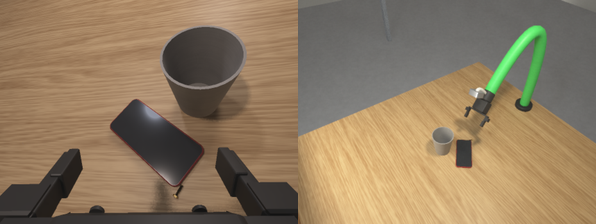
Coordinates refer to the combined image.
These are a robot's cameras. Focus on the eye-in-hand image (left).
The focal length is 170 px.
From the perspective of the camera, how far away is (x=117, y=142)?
278 mm

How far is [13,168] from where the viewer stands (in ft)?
0.988

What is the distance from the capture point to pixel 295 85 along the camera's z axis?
254 millimetres

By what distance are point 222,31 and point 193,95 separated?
8.5 cm

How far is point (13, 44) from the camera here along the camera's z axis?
0.474m

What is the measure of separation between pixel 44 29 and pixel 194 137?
49.7cm

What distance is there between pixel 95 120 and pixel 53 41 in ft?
0.912

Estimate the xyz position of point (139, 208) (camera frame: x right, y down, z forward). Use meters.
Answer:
(-0.013, 0.128, 0.230)

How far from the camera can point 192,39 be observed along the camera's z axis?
0.721ft

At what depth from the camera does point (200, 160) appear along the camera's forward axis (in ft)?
0.785

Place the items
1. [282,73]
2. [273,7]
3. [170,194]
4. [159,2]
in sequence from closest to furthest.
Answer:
[170,194] → [282,73] → [273,7] → [159,2]

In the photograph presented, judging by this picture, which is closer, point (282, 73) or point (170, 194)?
point (170, 194)

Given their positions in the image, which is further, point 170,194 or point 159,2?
point 159,2

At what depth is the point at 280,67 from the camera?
0.891 ft

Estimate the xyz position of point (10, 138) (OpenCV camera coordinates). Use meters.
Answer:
(-0.266, 0.051, 0.331)

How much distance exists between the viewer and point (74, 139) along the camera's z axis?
0.298m

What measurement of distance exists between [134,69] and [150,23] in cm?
12.9

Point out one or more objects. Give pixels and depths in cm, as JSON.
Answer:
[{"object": "cup", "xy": [202, 67], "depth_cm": 25.7}, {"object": "bolt", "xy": [178, 192], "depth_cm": 22.5}, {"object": "phone", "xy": [157, 142], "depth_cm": 25.5}]
